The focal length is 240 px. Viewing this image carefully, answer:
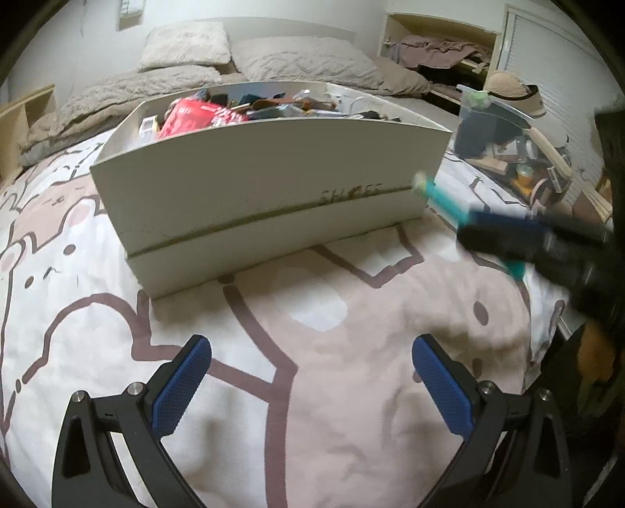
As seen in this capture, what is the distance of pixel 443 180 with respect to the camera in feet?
1.14

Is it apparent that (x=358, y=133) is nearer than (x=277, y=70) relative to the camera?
Yes

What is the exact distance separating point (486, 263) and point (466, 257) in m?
0.03

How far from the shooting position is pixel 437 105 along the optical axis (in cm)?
102.5

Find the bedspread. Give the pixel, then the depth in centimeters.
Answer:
[312,375], 13.7 centimeters

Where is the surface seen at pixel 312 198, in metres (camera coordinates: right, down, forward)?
(0.002, -0.052, 0.175)

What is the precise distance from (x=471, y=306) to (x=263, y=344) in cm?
18.1

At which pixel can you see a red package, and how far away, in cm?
(195, 117), 13.5 cm

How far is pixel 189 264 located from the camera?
0.16 m

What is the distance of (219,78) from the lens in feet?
2.02

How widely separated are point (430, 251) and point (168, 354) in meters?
0.25

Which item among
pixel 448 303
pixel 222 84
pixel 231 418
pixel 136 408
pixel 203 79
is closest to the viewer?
pixel 136 408

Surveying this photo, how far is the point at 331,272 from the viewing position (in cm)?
19.6

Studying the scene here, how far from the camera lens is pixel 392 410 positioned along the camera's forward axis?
123 mm

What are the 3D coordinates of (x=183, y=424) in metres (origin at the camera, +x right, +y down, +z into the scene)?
(-0.074, 0.092, 0.104)

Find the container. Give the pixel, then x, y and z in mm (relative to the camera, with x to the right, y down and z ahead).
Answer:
(269, 187), at (-26, -52, 150)

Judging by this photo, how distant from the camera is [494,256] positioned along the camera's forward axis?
8.9cm

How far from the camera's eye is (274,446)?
0.10m

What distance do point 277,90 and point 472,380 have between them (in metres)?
0.42

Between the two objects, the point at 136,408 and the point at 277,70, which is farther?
the point at 277,70
